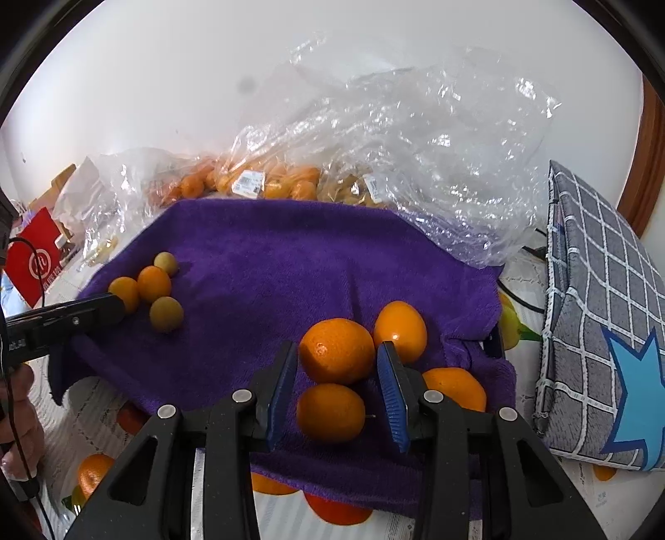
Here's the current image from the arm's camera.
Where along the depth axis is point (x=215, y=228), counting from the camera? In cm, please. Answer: Estimated at 25.3 centimeters.
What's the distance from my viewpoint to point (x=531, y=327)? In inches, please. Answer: About 6.5 inches from the camera.
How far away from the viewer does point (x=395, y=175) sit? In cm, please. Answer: I'd say 22.2 centimeters.
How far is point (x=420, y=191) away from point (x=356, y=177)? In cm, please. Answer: Roughly 7.9 centimeters.
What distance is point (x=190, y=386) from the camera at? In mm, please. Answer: Somewhere near 134 millimeters.
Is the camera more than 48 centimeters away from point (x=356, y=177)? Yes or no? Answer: No.
